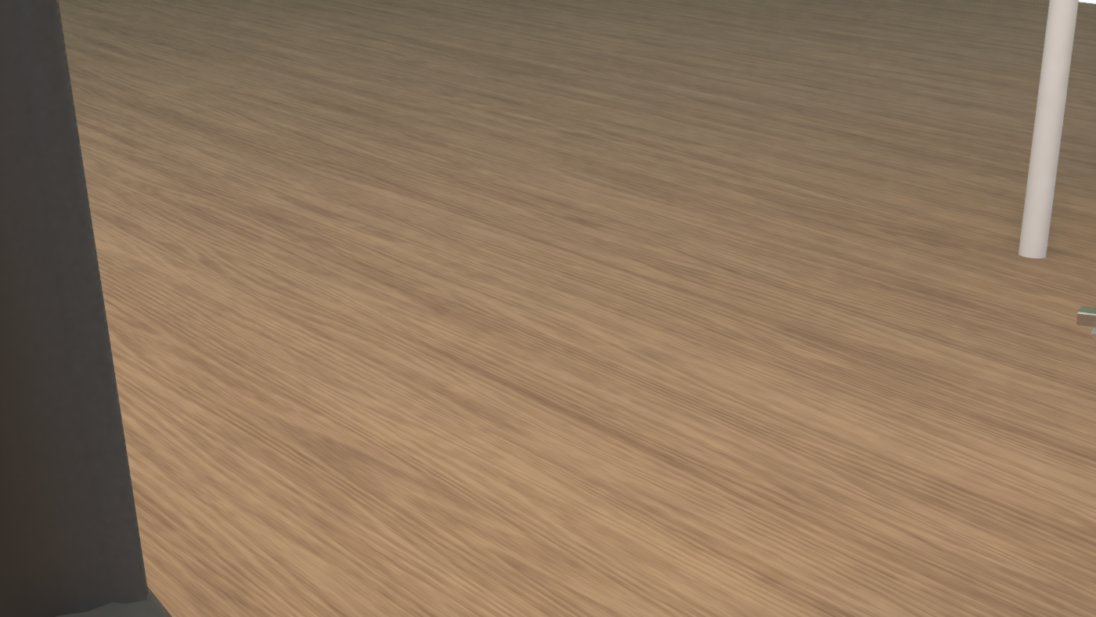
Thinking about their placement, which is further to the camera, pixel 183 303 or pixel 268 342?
pixel 183 303

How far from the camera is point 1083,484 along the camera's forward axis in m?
1.17

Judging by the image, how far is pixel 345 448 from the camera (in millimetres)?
1165

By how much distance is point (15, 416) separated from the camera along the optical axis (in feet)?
1.57

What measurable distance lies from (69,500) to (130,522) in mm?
28

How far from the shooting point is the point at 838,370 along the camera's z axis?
140.3 cm

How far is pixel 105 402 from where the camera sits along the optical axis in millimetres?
499

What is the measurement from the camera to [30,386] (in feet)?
1.57

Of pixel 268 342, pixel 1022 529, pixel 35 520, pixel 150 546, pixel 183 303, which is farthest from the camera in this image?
pixel 183 303

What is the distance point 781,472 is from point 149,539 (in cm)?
41.1

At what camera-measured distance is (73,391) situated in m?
0.49

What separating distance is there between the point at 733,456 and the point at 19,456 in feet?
2.49

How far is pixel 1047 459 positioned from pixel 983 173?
46.23 inches

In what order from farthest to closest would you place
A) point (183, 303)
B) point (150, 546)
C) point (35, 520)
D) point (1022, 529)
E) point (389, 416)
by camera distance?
point (183, 303), point (389, 416), point (1022, 529), point (150, 546), point (35, 520)

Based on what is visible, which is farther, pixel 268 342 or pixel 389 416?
pixel 268 342

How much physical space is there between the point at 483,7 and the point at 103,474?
3.82 meters

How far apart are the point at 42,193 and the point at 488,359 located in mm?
918

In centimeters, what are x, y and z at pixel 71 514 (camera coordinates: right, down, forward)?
(-13.1, 5.7, 49.2)

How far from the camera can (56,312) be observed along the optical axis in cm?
47.8

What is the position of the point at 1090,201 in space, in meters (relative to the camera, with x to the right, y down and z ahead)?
(0.662, -0.130, 2.180)

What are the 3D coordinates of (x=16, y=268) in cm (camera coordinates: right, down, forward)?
(-13.9, -1.0, 46.8)

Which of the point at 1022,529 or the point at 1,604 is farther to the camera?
the point at 1022,529

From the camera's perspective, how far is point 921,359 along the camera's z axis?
4.754 ft
